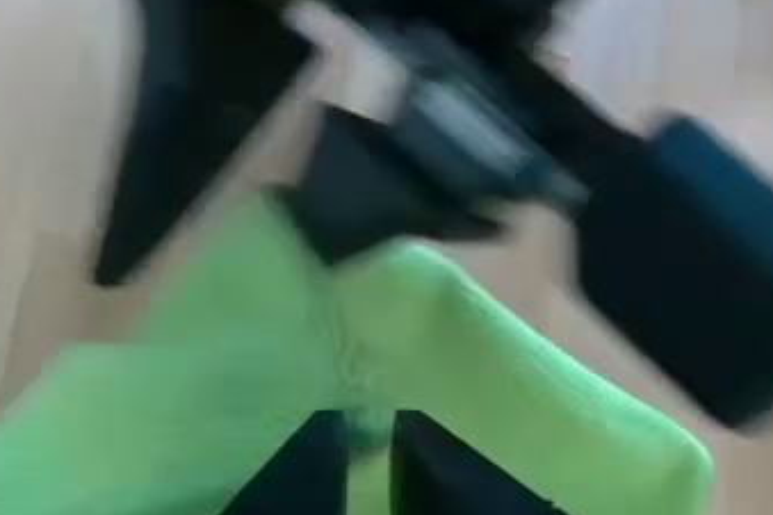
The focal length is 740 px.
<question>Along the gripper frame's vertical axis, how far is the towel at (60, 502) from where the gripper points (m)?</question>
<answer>Down 0.069 metres.</answer>
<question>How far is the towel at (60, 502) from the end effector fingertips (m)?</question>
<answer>Approx. 0.137 metres.</answer>
